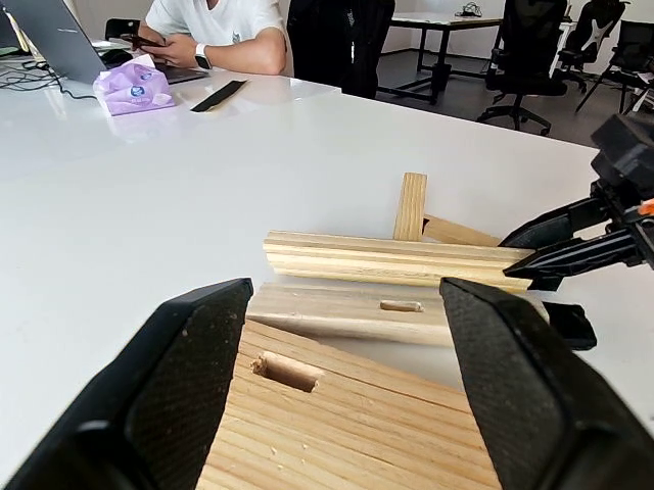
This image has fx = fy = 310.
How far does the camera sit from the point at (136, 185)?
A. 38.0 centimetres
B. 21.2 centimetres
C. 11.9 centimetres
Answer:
A. 38.0 centimetres
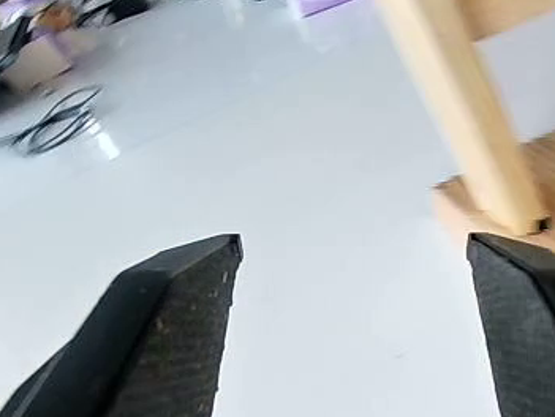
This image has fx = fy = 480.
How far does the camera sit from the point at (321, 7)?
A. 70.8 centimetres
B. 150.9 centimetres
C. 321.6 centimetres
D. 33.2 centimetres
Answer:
A. 70.8 centimetres
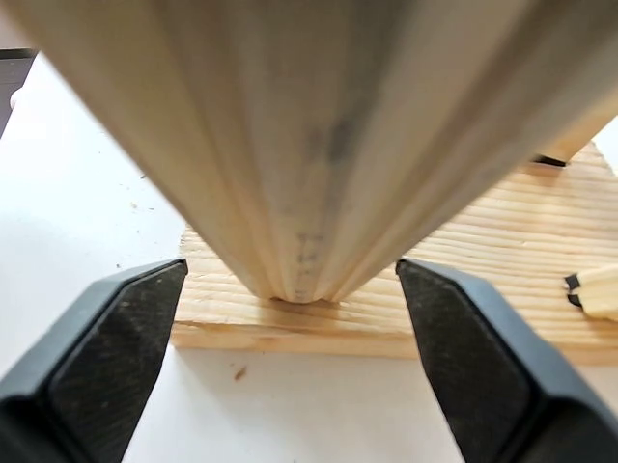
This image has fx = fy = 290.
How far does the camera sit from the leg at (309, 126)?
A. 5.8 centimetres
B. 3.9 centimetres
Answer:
B. 3.9 centimetres
